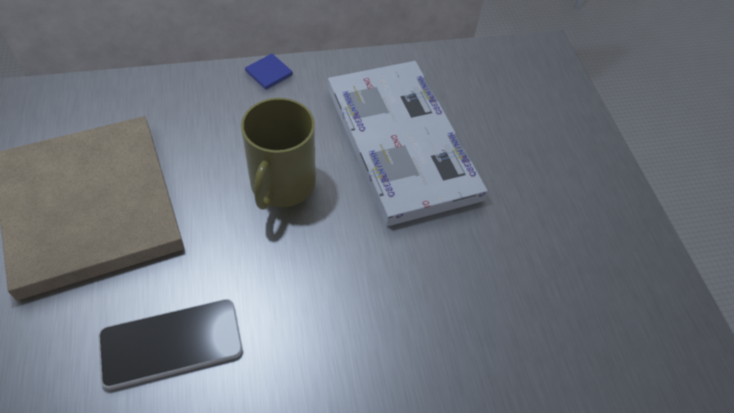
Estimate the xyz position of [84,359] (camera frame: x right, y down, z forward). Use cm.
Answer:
(-30.4, 16.5, 66.1)

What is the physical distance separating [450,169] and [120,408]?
480mm

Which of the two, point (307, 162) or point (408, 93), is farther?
point (408, 93)

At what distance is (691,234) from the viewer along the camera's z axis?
1.948 meters

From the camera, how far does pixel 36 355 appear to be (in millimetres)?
660

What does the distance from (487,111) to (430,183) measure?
0.183 meters

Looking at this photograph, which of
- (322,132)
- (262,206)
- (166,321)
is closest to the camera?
(166,321)

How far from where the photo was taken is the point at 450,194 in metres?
0.786

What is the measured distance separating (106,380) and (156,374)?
50 mm

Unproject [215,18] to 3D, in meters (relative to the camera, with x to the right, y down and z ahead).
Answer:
(-0.314, -0.390, 1.273)

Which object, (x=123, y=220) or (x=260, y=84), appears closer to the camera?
(x=123, y=220)

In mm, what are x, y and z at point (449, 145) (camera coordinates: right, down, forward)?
(112, -83, 833)

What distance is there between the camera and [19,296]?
0.689 metres

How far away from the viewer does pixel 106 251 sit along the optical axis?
2.326 feet

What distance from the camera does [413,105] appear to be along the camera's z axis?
0.872 meters

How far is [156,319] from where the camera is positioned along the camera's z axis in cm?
68.3

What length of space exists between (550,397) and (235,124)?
53.8cm

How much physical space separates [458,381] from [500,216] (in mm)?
232

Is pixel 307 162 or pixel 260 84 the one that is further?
pixel 260 84

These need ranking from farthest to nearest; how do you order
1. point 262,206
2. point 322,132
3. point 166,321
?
point 322,132 > point 262,206 > point 166,321

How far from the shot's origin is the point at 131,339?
66.8 cm

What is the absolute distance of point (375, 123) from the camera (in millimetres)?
849

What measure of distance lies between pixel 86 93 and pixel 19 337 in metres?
0.371
